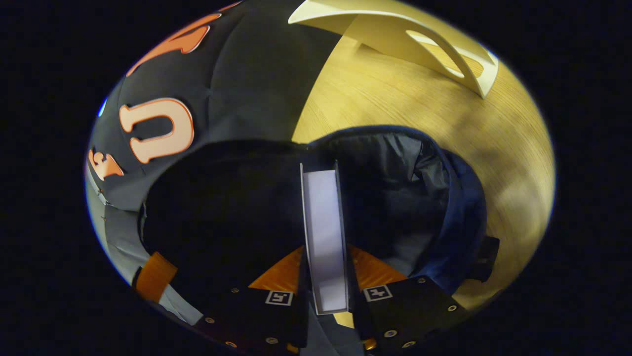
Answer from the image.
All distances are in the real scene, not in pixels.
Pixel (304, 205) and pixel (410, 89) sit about 22.4 cm from each other.
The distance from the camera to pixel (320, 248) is 11.8 cm.
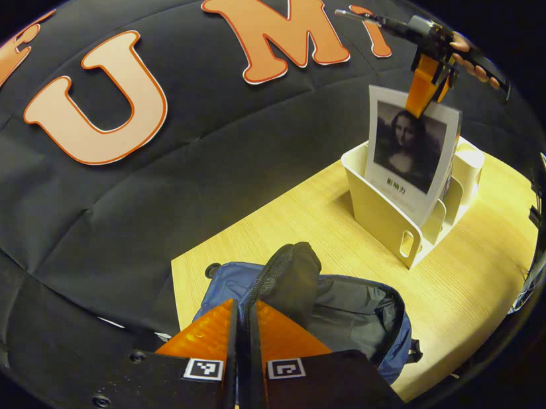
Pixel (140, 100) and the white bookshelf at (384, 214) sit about 58.1 cm from each other.
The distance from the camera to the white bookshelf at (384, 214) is 40.2 cm.
